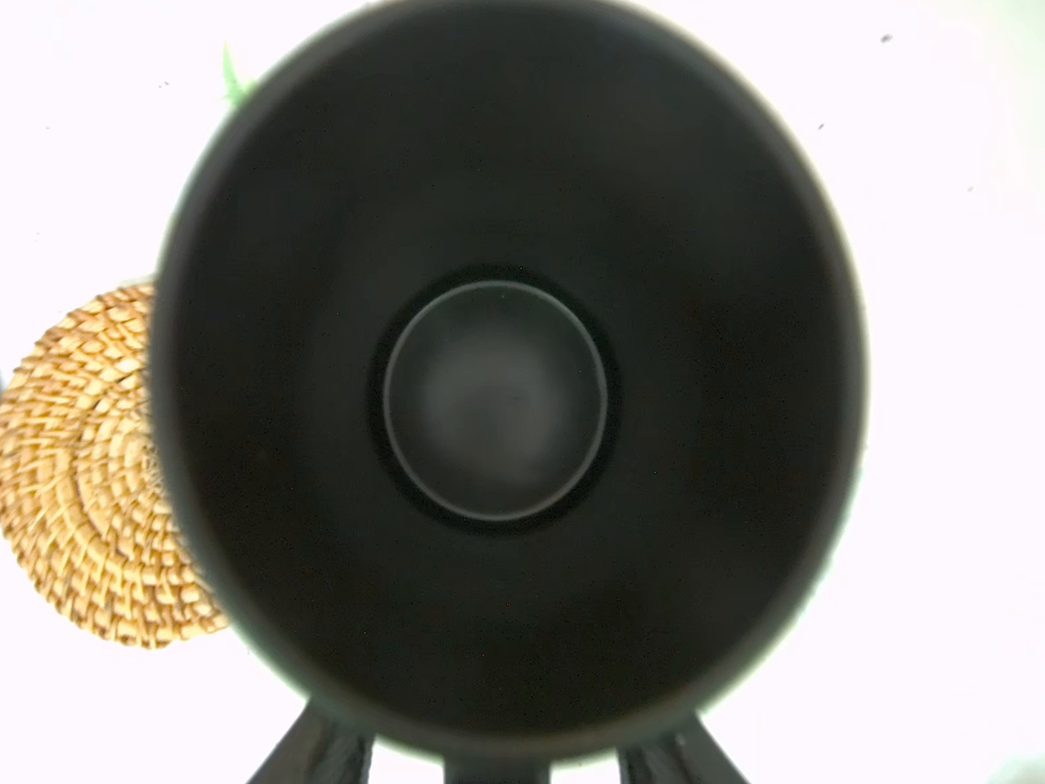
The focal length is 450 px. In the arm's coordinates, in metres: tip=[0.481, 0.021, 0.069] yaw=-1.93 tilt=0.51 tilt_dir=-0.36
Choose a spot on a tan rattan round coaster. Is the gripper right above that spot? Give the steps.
Tan rattan round coaster: at (82, 505)
Going straight down, the gripper lands at: (489, 574)
Gap right in the picture ≈ -0.129 m
Gap up in the picture ≈ 0.023 m
Picture right, in the arm's axes = (cos(yaw), sin(yaw)) = (cos(-1.93), sin(-1.93)) = (-0.352, -0.936)
Picture up, in the arm's axes = (-sin(yaw), cos(yaw)) = (0.936, -0.352)
Move = gap right × picture right + gap up × picture up = -0.129 × (-0.352, -0.936) + 0.023 × (0.936, -0.352) = (0.067, 0.113) m
New position = tip + move = (0.481, 0.021) + (0.067, 0.113) = (0.548, 0.134) m
Length of the move = √(0.067² + 0.113²) = 0.131 m
Lined up (within 0.02 m)? 0.131 ≥ 0.02, so no
